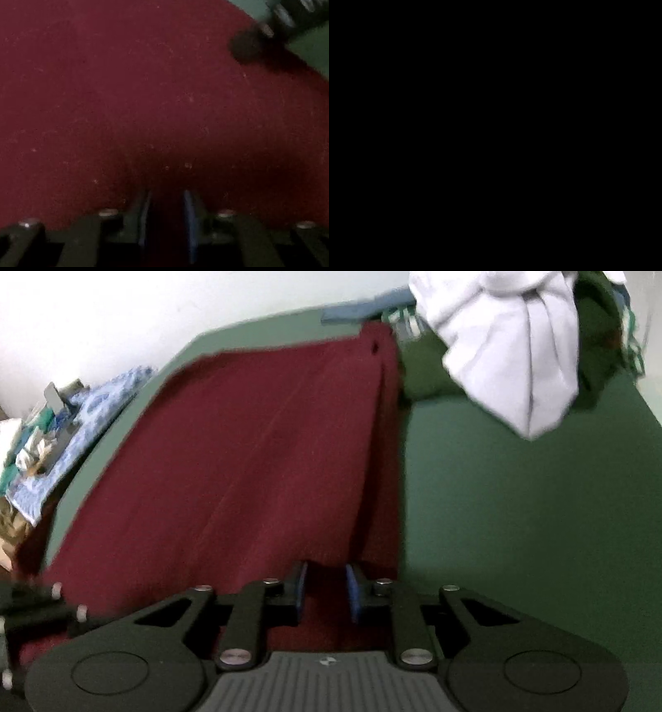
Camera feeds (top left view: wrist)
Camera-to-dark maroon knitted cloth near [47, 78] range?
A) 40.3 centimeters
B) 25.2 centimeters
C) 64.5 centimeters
B
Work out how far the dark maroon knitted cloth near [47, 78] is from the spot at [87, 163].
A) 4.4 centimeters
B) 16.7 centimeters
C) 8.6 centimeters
C
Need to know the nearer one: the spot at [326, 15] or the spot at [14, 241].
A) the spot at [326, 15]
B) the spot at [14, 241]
B
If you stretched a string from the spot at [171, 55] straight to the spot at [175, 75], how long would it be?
2.0 centimeters
